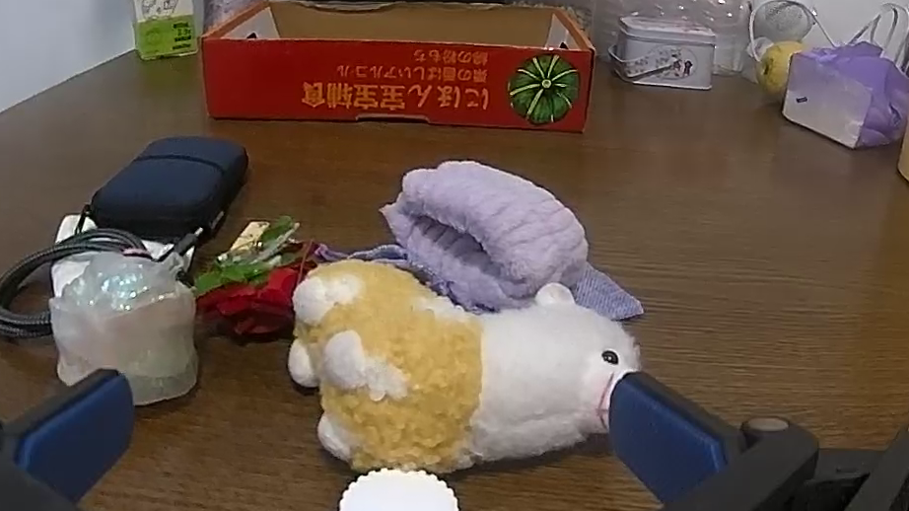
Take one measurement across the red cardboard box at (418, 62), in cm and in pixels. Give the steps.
Physical size ≈ 32.1 cm
Opposite edges: (203, 55), (591, 69)
Size in the image = √((591 - 203)² + (69 - 55)²) = 388 px
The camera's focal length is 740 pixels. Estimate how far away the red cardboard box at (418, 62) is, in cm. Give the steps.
Distance from the camera = focal length · physical size / size in the image = 740 · 32.1 / 388 = 61.2 cm
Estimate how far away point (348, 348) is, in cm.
23.0
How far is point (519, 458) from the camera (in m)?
0.256
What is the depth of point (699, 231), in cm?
42.9
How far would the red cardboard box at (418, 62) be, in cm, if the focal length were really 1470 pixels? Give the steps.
Distance from the camera = focal length · physical size / size in the image = 1470 · 32.1 / 388 = 121.6 cm
